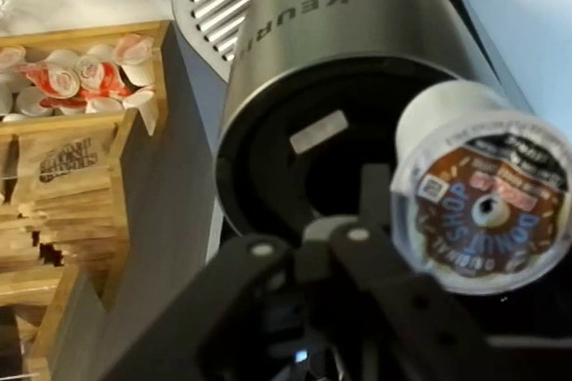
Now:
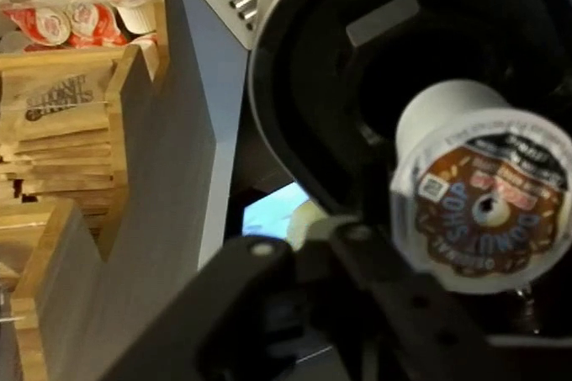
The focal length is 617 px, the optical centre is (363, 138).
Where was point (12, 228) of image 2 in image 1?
[28, 291]
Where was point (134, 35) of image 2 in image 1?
[136, 87]
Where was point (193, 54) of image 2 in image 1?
[193, 98]
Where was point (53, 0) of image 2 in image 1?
[63, 59]
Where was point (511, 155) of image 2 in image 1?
moved
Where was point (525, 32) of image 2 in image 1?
hidden
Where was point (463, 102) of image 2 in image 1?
moved
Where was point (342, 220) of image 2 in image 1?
on the gripper
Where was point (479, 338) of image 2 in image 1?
on the gripper
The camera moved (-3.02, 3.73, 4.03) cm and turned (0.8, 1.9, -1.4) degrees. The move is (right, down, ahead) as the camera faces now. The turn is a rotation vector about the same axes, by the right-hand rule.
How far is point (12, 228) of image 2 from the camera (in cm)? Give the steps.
In image 1: (28, 291)
Lens distortion: small
Corrected for the turn = (28, 291) rotated by (-0.8, -1.9, 1.4) degrees = (-4, 295)
Disparity in y = 295 - 228 = 67 px
Pixels from centre = 295 - 138 = 157 px
Depth = (focal length * move down - pixels from centre * move ahead) / disparity = (617 * 3.73 - 157 * 4.03) / 67 = (2301.41 - 632.71) / 67 = 1668.7 / 67 = 24.9 cm
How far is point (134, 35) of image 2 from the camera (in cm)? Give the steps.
In image 1: (136, 87)
Lens distortion: small
Corrected for the turn = (136, 87) rotated by (-0.8, -1.9, 1.4) degrees = (114, 89)
Disparity in y = 89 - 35 = 54 px
Pixels from centre = 89 - 138 = -49 px
Depth = (focal length * move down - pixels from centre * move ahead) / disparity = (617 * 3.73 - (-49) * 4.03) / 54 = (2301.41 - (-197.47)) / 54 = 2498.88 / 54 = 46.3 cm
